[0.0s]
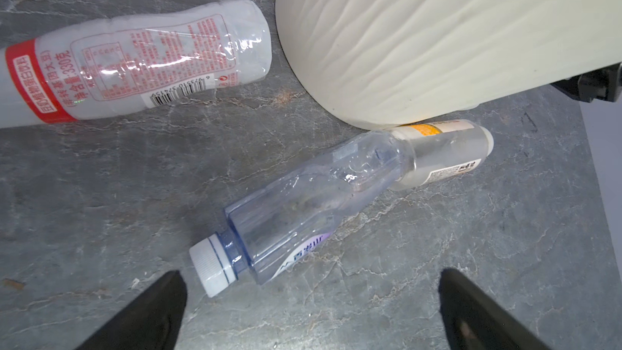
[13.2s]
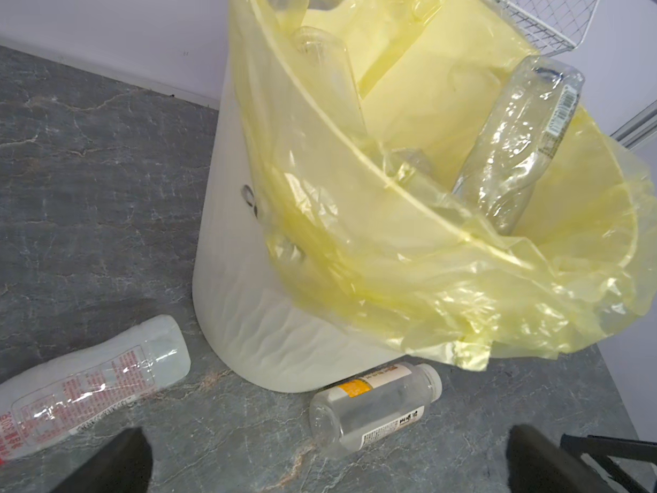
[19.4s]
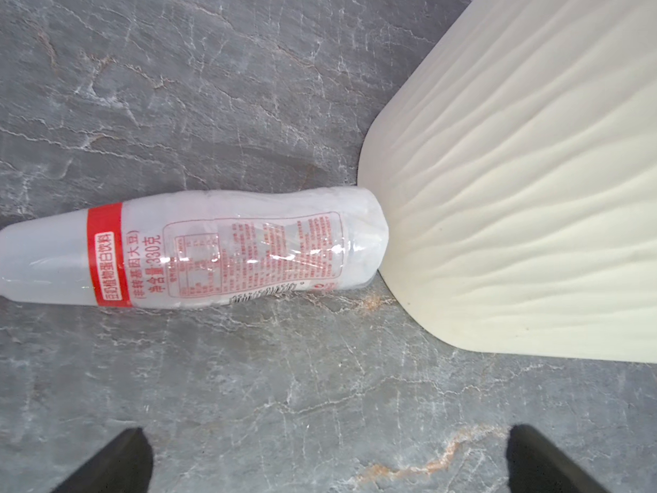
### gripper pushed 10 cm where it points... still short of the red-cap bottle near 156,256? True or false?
False

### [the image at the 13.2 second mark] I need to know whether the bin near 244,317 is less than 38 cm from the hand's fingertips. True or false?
True

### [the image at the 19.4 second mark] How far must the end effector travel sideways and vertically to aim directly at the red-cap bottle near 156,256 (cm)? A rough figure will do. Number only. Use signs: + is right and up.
-7, 1

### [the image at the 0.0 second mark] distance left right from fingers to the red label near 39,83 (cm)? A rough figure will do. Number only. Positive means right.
-14

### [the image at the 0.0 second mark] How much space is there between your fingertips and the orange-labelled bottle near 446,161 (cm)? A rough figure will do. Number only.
21

